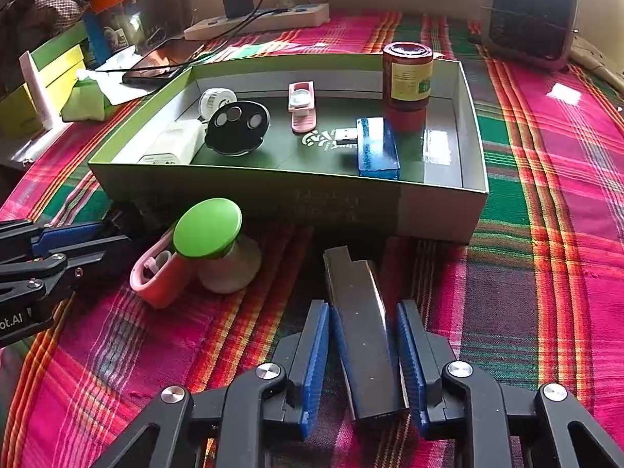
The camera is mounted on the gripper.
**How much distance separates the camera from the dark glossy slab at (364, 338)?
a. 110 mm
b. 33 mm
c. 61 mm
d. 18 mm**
a. 110 mm

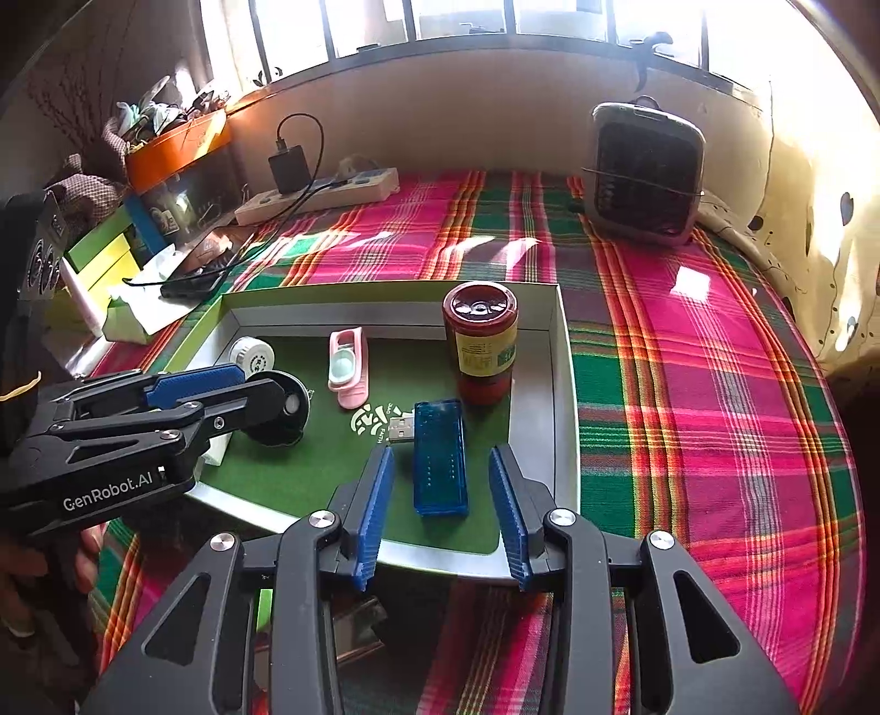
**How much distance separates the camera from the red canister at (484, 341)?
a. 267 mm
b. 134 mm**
b. 134 mm

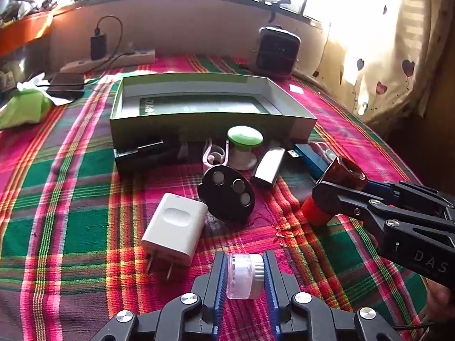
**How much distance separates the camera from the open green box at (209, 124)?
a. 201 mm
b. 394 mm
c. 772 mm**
a. 201 mm

